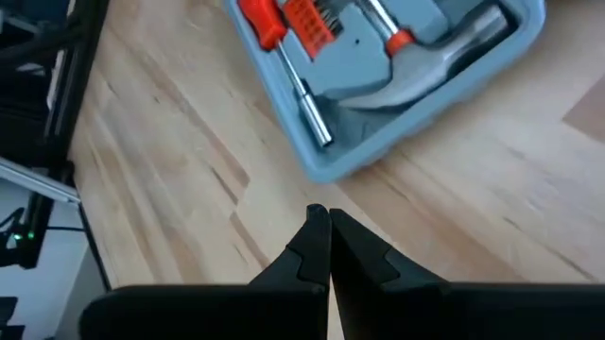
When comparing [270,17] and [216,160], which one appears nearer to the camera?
[270,17]

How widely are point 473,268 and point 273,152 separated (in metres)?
0.14

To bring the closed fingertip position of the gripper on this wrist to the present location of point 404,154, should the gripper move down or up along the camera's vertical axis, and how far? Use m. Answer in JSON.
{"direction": "up", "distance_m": 0.027}

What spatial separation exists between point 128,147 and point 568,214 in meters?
0.41

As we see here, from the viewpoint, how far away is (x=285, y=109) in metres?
0.19

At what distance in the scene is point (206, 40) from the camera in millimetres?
277

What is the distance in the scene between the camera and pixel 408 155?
160 millimetres

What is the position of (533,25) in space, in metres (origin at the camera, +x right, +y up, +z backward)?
(0.084, 0.054, -0.111)

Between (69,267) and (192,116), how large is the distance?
117.09 inches

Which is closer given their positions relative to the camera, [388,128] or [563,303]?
[563,303]

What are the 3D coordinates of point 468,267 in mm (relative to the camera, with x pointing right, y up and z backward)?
(76, -45, -140)

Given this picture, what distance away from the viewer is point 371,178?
172 mm

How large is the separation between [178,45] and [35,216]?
1.679ft

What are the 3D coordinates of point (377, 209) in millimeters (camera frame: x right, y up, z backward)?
(41, -21, -169)

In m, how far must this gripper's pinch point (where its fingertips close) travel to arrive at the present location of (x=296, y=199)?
0.10

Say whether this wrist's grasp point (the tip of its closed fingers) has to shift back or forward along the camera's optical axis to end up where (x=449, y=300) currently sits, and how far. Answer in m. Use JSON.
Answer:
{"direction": "back", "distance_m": 0.074}

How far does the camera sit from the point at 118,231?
0.38m

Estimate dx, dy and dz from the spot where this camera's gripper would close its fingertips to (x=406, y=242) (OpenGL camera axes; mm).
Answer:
(42, -18, -49)

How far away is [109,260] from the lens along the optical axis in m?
0.40

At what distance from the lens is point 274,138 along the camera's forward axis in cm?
22.0

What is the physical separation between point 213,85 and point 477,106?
0.689 feet

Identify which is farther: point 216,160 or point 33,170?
point 33,170

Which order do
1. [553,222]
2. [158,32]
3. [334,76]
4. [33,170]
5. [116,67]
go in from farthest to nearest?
[33,170] > [116,67] > [158,32] > [334,76] > [553,222]

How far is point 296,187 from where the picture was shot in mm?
206

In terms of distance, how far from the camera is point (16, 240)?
0.59 metres

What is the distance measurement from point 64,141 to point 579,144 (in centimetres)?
64.1

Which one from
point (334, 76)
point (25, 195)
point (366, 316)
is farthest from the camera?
point (25, 195)
